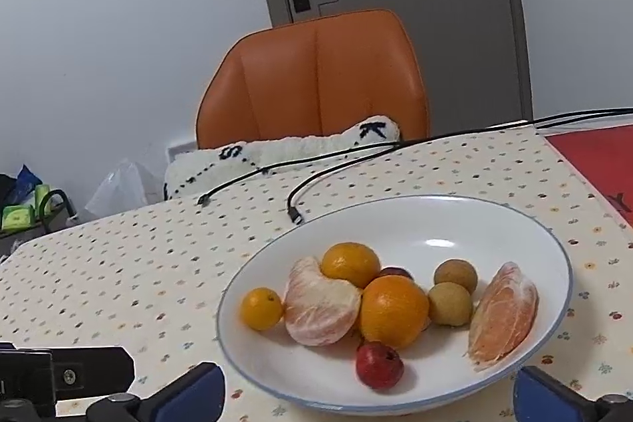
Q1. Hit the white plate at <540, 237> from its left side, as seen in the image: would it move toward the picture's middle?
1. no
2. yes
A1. 1. no

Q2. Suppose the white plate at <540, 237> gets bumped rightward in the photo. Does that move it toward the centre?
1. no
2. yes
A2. 1. no

